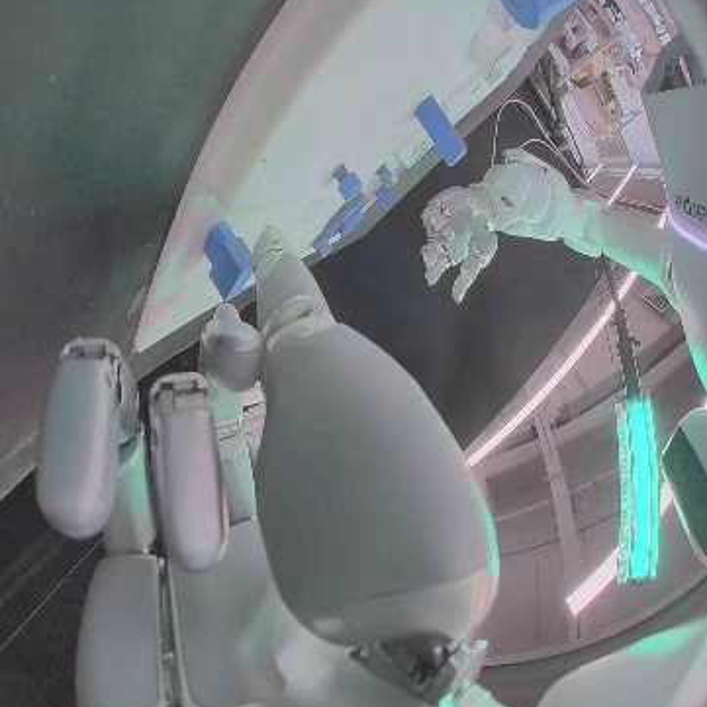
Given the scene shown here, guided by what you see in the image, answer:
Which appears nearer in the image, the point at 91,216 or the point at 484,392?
the point at 91,216

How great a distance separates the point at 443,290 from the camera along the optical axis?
1.138 metres

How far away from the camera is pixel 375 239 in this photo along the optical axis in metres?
1.028

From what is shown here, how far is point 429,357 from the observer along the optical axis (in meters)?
1.234

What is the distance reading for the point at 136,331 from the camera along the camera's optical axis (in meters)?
0.120

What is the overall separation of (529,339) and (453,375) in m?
0.474

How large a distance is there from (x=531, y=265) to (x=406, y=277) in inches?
26.51

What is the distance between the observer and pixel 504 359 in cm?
128.1

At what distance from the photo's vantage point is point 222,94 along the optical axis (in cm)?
5.6

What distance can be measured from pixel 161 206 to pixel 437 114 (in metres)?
0.160

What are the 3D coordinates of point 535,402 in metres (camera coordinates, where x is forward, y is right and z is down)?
(2.132, 1.678, 0.344)

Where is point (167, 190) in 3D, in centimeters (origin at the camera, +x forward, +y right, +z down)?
(6.8, -6.1, -4.5)

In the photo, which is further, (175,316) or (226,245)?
(175,316)

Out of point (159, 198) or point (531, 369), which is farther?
point (531, 369)

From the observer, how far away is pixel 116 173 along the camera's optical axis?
1.77 inches

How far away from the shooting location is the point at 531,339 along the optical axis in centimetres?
127.1

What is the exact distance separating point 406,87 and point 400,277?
3.313 ft

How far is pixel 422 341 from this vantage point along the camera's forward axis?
3.951 ft

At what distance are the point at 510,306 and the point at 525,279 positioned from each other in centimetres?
13.8

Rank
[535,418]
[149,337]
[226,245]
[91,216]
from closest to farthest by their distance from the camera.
[91,216] < [226,245] < [149,337] < [535,418]

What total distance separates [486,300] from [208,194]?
4.276 ft

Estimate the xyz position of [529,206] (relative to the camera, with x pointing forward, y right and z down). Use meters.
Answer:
(0.322, 0.262, -0.166)

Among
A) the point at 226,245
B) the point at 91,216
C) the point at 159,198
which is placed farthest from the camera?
the point at 226,245
